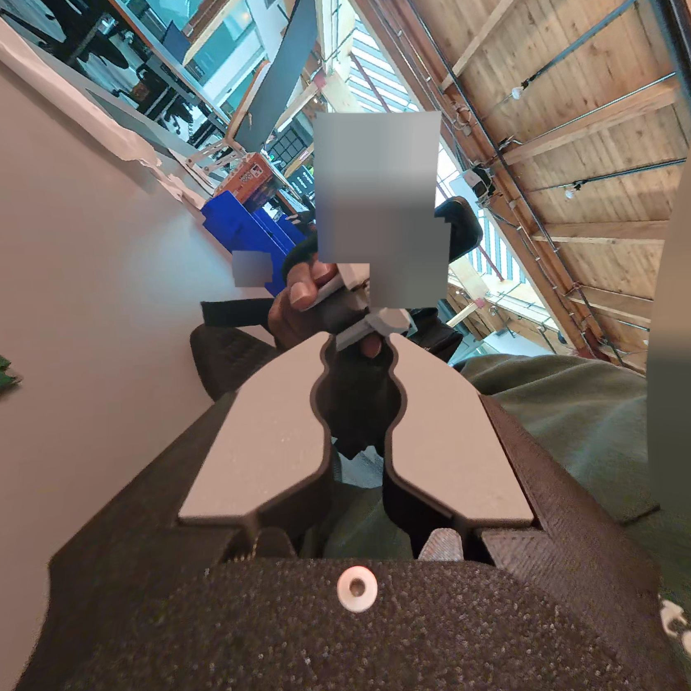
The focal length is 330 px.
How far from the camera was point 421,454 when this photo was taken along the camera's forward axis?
74mm

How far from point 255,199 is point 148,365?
1.009m

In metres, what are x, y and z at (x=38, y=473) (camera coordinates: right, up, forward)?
(-0.136, -0.058, 0.153)

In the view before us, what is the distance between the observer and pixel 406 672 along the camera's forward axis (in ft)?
0.129

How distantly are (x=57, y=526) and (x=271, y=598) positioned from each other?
0.153m

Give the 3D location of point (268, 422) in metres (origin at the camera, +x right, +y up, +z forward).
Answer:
(-0.019, -0.020, 0.083)

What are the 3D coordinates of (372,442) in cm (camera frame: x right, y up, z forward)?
(3.4, -11.6, 38.4)

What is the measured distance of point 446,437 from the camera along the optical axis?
78mm

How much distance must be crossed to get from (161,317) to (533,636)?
1.113ft

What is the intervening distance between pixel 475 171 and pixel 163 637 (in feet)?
17.153

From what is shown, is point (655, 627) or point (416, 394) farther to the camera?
point (416, 394)

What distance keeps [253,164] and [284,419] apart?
1.091 meters

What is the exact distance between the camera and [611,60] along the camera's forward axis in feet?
8.735

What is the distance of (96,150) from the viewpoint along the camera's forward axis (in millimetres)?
471

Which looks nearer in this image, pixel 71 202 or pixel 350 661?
pixel 350 661

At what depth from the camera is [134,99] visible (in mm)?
3921

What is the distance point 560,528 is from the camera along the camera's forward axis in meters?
0.058

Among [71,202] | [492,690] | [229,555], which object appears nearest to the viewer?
[492,690]

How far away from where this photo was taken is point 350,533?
228 millimetres

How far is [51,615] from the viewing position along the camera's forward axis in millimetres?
50

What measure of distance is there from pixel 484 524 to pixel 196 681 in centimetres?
4.9

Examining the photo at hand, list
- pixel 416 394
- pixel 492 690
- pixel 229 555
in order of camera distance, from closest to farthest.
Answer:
1. pixel 492 690
2. pixel 229 555
3. pixel 416 394

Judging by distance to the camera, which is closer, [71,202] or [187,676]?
[187,676]
